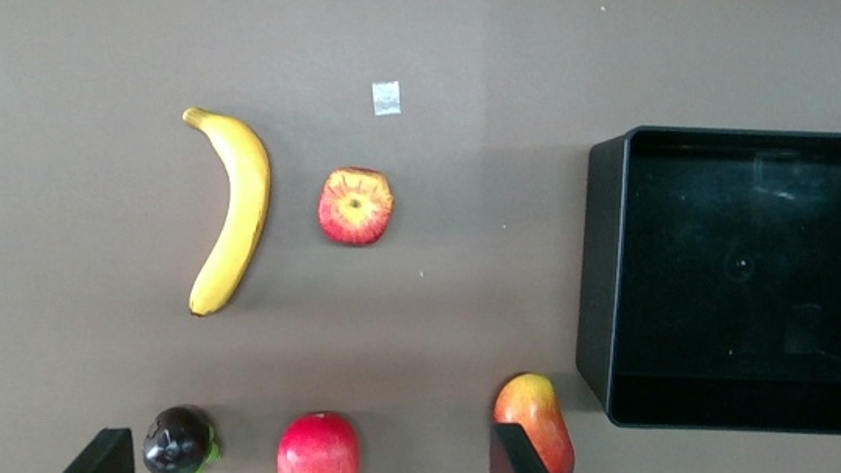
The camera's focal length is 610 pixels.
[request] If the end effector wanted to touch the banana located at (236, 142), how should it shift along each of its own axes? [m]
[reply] Left by 0.096 metres, up by 0.090 metres, forward by 0.386 metres.
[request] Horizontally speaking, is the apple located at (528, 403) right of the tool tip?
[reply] Yes.
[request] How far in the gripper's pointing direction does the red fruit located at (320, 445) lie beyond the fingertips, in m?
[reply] 0.348 metres.
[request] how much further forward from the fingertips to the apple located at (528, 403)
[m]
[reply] 0.362 metres.
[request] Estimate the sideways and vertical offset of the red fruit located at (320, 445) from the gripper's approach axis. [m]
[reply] Left by 0.020 metres, down by 0.173 metres.
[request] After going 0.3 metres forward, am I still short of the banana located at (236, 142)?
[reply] Yes.
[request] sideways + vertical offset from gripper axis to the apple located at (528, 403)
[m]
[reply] Right by 0.165 metres, down by 0.141 metres.
